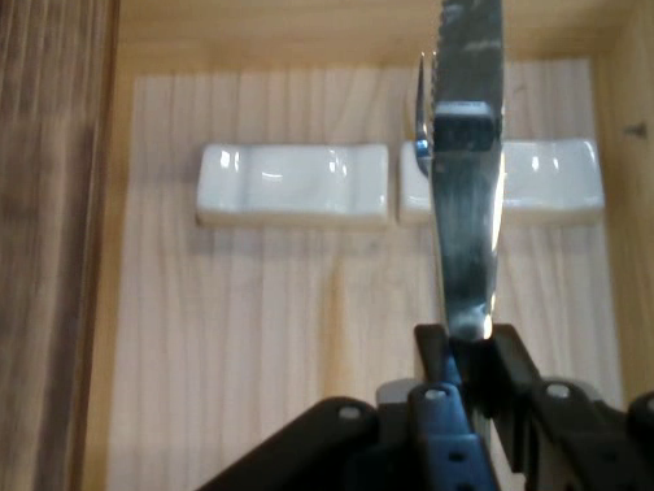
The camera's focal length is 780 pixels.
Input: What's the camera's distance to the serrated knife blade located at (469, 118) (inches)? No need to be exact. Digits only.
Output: 6
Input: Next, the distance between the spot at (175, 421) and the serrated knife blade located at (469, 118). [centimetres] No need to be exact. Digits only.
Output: 30
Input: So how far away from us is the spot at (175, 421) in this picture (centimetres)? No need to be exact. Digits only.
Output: 41
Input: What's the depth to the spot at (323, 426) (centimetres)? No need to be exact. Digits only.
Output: 13
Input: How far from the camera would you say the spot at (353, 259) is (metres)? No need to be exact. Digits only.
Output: 0.43
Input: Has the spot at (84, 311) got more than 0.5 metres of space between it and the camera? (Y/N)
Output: N
